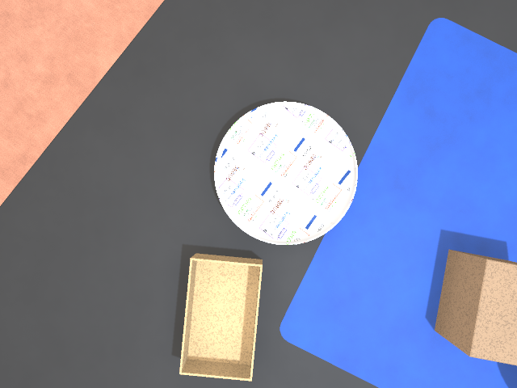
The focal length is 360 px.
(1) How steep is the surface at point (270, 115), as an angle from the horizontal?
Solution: 28 degrees.
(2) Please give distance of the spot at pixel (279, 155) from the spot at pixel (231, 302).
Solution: 172 mm.
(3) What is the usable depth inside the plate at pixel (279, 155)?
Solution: 15 mm.
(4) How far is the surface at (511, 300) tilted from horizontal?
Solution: 0 degrees.
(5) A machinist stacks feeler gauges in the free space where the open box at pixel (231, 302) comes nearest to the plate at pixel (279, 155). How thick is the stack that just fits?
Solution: 21 mm.
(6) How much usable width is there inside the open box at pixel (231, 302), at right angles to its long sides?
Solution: 70 mm.
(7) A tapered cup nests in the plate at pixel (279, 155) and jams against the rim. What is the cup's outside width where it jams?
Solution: 151 mm.
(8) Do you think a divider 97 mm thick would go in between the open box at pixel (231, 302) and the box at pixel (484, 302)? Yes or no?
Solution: Yes.
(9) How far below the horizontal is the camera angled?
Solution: 89 degrees.
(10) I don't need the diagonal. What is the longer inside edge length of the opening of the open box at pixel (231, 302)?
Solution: 114 mm.
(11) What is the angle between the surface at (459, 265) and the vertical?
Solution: 0 degrees.
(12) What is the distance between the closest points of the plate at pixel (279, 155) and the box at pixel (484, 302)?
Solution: 124 mm.
